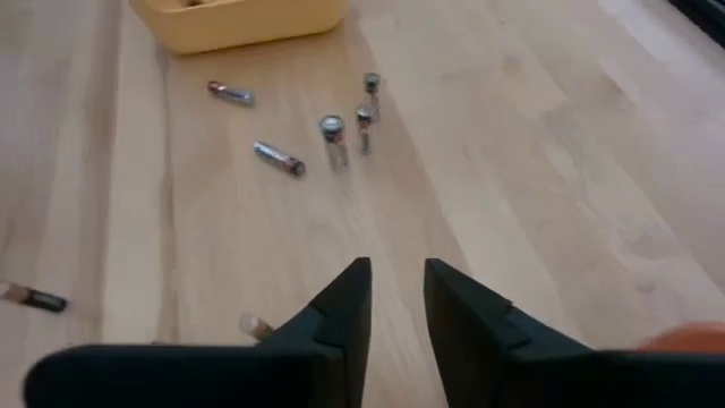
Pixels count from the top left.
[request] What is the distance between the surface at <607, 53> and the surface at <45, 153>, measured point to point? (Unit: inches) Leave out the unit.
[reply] 19.3
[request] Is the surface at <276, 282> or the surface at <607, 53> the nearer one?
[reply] surface at <276, 282>
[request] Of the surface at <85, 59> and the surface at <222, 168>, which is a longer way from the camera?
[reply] surface at <85, 59>
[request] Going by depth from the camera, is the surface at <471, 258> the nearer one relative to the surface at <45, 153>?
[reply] Yes
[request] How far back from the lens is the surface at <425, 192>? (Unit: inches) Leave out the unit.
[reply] 10.4
